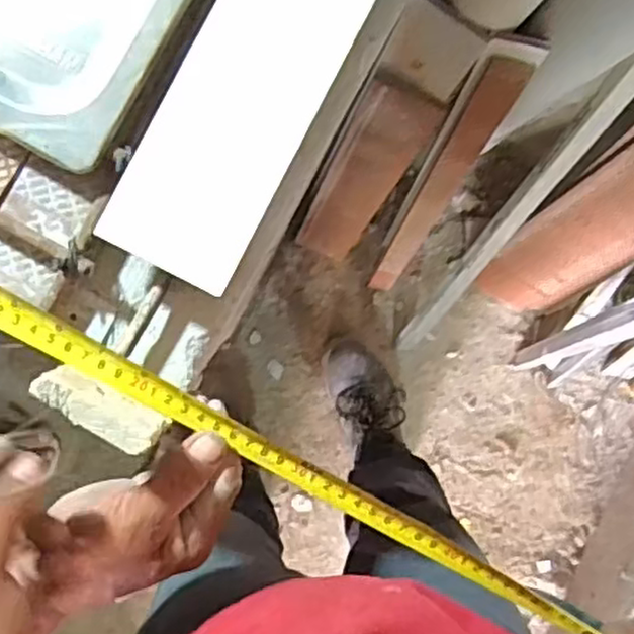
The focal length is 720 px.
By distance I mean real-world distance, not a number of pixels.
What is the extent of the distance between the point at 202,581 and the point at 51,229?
0.953 feet

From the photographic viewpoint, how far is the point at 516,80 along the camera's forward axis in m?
0.674

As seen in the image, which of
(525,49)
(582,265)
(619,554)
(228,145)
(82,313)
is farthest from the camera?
(619,554)

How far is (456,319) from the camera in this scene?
1.294m

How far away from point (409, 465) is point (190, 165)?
786 mm

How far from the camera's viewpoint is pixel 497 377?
1301 millimetres

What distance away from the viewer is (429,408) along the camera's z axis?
1.286m

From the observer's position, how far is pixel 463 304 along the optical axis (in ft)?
4.237

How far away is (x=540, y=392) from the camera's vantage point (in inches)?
51.61

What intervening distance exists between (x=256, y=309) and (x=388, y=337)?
238 millimetres

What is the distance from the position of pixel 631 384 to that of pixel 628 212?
505 millimetres

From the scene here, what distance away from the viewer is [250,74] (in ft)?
1.215

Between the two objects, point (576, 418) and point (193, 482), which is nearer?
point (193, 482)

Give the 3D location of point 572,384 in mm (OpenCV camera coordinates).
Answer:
(479, 127, 1348)

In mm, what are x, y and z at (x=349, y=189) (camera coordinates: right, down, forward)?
(45, -177, 1002)

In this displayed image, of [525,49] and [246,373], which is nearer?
[525,49]

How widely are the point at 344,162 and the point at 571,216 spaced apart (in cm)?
33.4

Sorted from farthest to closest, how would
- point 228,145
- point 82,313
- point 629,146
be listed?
point 629,146, point 82,313, point 228,145

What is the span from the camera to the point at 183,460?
0.385 meters

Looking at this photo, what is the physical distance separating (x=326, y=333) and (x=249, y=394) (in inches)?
6.67

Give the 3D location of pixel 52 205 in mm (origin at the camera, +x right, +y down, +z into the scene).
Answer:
(-142, -60, 387)

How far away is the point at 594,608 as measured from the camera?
1.198 meters

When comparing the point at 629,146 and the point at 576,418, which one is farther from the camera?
the point at 576,418
